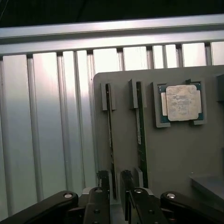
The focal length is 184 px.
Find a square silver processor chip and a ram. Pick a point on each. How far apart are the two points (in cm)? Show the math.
Square silver processor chip: pixel (182, 103), depth ≈ 22.3 cm
Ram: pixel (110, 139), depth ≈ 23.0 cm
Gap in the image plane ≈ 9.8 cm
Depth gap = 23.0 - 22.3 = 0.7 cm
Straight-line distance = √(gap in the image plane² + depth gap²) = √(9.8² + 0.7²) = 9.8 cm
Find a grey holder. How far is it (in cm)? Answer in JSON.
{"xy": [177, 154], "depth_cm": 23.6}
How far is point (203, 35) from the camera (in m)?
0.25
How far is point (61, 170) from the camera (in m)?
0.24
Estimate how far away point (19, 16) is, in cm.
108.1
